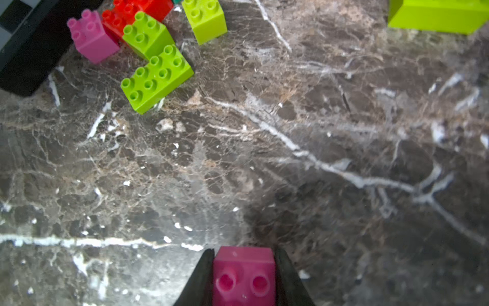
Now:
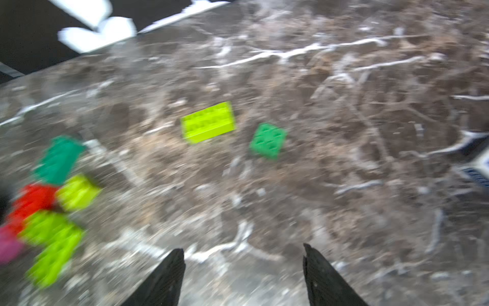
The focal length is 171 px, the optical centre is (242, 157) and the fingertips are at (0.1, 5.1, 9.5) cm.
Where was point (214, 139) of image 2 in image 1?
[427, 34]
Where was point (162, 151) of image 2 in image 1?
[334, 18]
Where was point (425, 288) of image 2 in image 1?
out of view
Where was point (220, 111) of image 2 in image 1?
out of view
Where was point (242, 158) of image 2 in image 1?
[467, 80]
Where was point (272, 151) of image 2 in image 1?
out of view
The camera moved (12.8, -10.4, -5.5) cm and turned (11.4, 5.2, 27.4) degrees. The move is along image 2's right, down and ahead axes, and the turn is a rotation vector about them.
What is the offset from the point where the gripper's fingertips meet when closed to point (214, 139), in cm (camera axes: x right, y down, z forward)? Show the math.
In image 1: (427, 34)
Lens distortion: small
Corrected for the turn = (427, 34) rotated by (-11.4, -5.2, -27.4) degrees = (322, 33)
Parallax in x = 322 - 214 = 108 px
Pixels from centre = 322 - 242 = 80 px
Depth = (focal length · move right - pixels from centre · move ahead) / parallax = (171 · 12.8 - 80 · (-5.5)) / 108 = (2188.8 - (-440)) / 108 = 2628.8 / 108 = 24.3 cm
Right of the camera ≈ -3.9 cm
Down from the camera ≈ -2.4 cm
Offset = (right, down, depth) - fingertips = (-3.9, -2.4, 24.3) - (0.1, 5.1, 9.5) = (-4.0, -7.5, 14.8) cm
Is that point where the fingertips would close? no
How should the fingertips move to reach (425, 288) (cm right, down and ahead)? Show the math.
In image 1: out of view, so can't triangulate
Depth by eye ≈ 15.7 cm
Right of the camera ≈ 16.9 cm
Down from the camera ≈ 11.3 cm
Offset = (right, down, depth) - fingertips = (16.9, 11.3, 15.7) - (0.1, 5.1, 9.5) = (16.8, 6.2, 6.2) cm
Is that point where the fingertips would close? no
